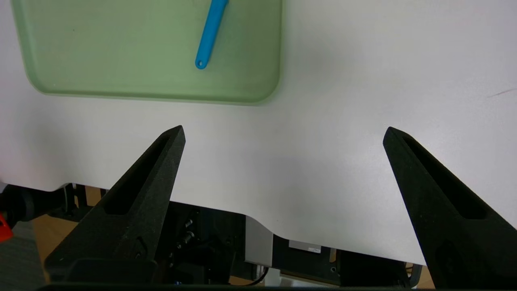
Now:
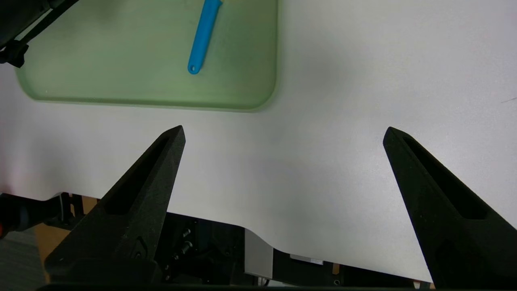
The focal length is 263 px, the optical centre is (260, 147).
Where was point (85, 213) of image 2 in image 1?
[88, 206]
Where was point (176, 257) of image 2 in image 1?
[179, 246]
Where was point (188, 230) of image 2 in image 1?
[190, 221]
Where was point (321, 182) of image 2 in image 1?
[320, 171]
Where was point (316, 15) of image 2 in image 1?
[317, 13]
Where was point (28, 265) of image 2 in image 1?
[25, 259]
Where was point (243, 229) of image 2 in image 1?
[244, 217]
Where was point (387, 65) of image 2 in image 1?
[383, 61]
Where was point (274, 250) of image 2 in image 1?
[274, 236]
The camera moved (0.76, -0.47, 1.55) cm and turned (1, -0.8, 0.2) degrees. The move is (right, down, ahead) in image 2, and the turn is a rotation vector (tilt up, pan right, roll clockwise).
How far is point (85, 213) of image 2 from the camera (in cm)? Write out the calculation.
Match in image 1: (88, 206)
Lens distortion: small
With the camera's turn undone = (88, 206) rotated by (-1, 0.8, -0.2) degrees = (93, 211)
Disparity in x = 93 - 85 = 8 px, too small to triangulate
Depth ~ 59.1 cm
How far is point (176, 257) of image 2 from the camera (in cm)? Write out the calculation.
Match in image 1: (179, 246)
Lens distortion: small
With the camera's turn undone = (179, 246) rotated by (-1, 0.8, -0.2) degrees = (183, 251)
Disparity in x = 183 - 176 = 7 px, too small to triangulate
Depth ~ 47.5 cm
